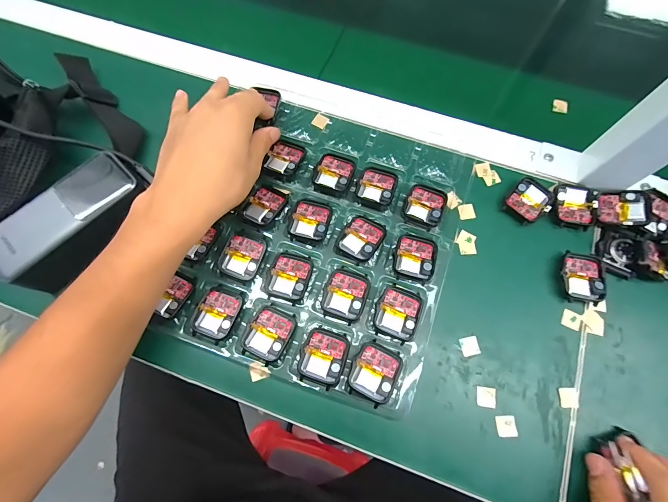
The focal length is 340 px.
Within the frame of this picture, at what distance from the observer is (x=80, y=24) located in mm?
411

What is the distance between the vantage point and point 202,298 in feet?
1.012

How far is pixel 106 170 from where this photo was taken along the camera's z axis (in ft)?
1.025

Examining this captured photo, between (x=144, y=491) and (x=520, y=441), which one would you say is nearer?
(x=520, y=441)

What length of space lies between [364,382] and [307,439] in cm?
62.3

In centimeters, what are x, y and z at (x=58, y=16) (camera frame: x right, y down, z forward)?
(-32.0, -27.2, 39.3)

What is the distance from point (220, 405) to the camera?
20.48 inches

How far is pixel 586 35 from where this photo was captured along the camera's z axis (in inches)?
23.88

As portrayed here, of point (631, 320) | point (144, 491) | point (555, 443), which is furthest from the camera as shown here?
point (144, 491)

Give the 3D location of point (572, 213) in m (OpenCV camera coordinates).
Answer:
(0.232, -0.036, 0.330)

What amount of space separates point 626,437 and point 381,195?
286 mm

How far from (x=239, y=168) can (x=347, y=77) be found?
41.25 inches

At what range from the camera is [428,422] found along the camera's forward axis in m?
0.280

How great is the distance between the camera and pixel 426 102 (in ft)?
3.900

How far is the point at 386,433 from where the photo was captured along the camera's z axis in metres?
0.279

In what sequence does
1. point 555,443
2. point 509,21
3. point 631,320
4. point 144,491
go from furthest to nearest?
point 509,21 > point 144,491 > point 631,320 > point 555,443

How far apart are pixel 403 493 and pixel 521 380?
0.269 m

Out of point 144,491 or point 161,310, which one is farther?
point 144,491

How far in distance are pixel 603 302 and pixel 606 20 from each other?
0.558m

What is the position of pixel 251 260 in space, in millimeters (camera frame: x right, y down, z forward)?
(-78, 9, 319)

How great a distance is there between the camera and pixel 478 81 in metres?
1.095

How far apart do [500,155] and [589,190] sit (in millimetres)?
90
